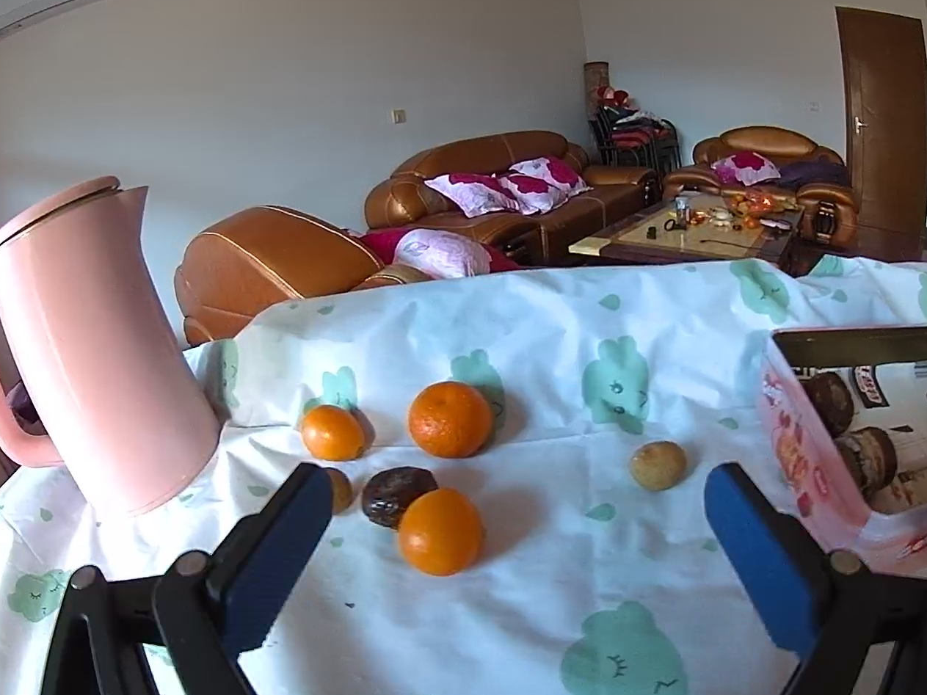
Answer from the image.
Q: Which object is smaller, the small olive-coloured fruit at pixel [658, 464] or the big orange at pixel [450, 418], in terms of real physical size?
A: The small olive-coloured fruit.
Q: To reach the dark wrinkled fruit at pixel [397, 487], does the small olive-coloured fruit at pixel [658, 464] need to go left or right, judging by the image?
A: Left.
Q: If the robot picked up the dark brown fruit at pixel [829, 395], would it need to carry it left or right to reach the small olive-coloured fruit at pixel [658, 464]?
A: Left.
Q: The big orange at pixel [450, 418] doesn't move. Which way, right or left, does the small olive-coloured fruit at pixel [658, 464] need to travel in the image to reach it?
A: Left.
